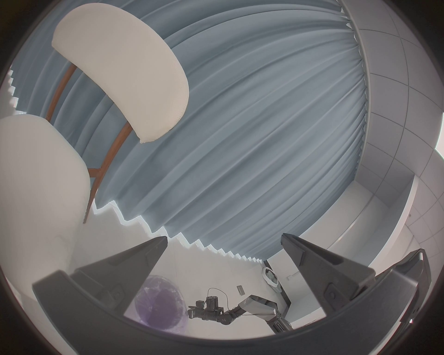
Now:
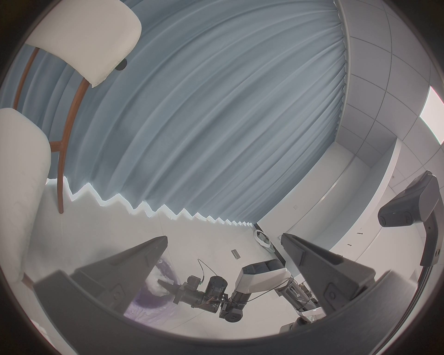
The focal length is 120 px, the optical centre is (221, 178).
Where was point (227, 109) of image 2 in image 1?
[254, 155]
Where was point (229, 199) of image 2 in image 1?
[243, 235]
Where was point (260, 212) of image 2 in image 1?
[271, 250]
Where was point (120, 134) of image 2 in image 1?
[153, 167]
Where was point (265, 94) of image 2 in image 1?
[290, 143]
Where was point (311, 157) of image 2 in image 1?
[330, 197]
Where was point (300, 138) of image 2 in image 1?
[320, 181]
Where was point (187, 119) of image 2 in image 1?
[216, 163]
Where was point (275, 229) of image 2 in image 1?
[285, 268]
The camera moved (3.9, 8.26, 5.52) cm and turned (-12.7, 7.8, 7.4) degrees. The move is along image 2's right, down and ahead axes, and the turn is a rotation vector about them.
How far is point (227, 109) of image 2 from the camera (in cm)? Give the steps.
Match in image 1: (254, 155)
Lens distortion: too large to triangulate
Depth ~ 63.5 cm
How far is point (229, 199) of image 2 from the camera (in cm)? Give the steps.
Match in image 1: (243, 235)
Lens distortion: small
Without the rotation = (243, 235) rotated by (12.7, -7.8, -7.4) degrees = (230, 202)
Disparity in y = 202 - 199 = 3 px, too small to triangulate
Depth ~ 126.4 cm
